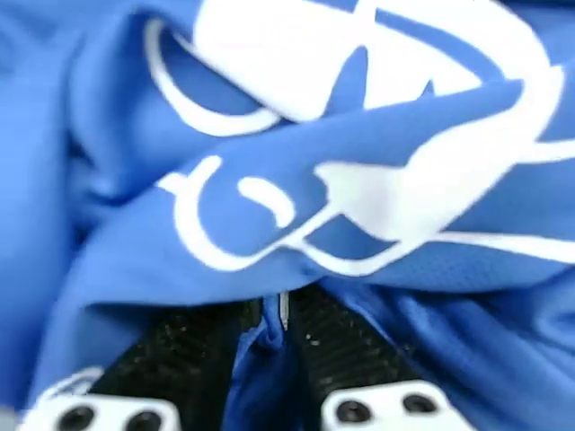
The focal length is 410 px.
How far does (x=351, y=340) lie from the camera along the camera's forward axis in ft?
0.310

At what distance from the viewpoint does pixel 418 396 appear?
0.076 m

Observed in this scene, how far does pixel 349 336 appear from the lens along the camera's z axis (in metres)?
0.096

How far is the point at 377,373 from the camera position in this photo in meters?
0.084

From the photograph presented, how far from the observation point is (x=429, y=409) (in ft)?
0.247

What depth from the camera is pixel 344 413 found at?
0.244 feet
